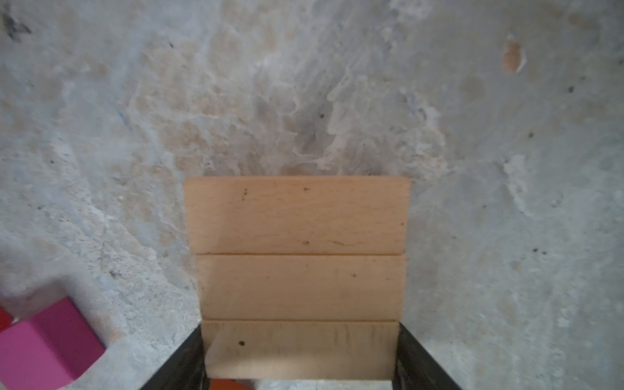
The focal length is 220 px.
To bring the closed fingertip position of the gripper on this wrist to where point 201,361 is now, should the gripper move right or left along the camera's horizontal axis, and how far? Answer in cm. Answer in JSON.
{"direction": "left", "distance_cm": 3.5}

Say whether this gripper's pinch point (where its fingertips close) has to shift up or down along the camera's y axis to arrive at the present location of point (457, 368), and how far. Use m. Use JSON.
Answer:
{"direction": "down", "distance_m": 0.019}

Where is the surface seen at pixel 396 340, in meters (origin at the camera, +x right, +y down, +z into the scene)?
(0.036, 0.046, 0.082)

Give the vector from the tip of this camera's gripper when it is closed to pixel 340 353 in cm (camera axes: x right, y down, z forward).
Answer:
(1.6, 0.0, -1.1)

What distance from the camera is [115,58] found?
0.079 metres

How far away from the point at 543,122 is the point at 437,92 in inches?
1.61

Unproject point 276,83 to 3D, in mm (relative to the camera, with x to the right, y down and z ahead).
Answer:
(-9, -43, 79)

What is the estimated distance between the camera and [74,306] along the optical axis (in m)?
0.097

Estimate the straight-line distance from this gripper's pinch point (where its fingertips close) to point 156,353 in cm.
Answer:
6.9

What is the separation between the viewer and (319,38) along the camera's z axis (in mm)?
76

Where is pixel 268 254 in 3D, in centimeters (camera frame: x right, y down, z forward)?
(-1.1, 1.5, 7.6)

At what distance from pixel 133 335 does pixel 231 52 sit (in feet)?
0.398

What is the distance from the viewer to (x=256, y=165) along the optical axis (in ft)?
0.280

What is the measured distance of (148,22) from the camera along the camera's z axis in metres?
0.076

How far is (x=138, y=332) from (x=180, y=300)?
2.7cm

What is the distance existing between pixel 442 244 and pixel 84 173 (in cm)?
14.7

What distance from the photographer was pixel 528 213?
3.43 inches

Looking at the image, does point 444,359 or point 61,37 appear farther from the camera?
point 444,359

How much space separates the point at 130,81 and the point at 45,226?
68 millimetres

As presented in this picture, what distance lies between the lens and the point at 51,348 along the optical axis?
0.085m

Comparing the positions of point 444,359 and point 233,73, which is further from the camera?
point 444,359

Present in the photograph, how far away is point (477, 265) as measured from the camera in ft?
0.301

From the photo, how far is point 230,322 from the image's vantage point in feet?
0.268

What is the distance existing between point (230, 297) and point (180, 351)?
0.074 feet

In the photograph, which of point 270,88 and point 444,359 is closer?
point 270,88
